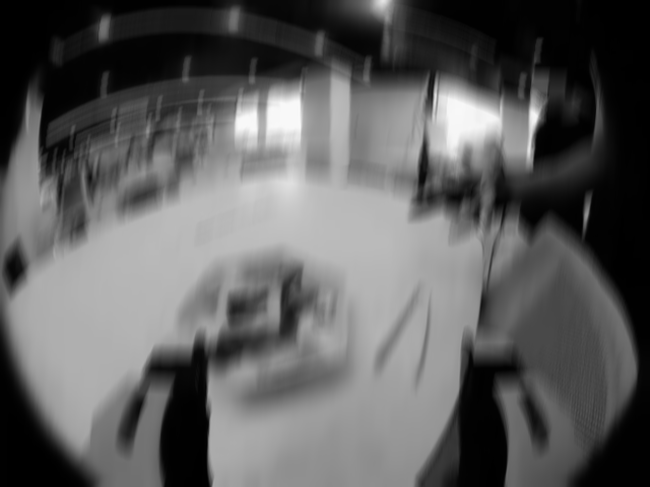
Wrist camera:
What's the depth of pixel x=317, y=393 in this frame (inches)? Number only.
6.7
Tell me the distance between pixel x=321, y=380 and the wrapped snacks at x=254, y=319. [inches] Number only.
3.8
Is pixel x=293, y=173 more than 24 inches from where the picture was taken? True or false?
true
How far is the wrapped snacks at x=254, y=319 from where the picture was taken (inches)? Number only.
8.4
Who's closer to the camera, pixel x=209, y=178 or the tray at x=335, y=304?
tray at x=335, y=304
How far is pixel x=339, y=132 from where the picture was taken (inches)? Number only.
155.5
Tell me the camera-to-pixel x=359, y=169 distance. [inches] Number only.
196.9
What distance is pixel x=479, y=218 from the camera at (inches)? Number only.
9.2
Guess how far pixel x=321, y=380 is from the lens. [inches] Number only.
7.2
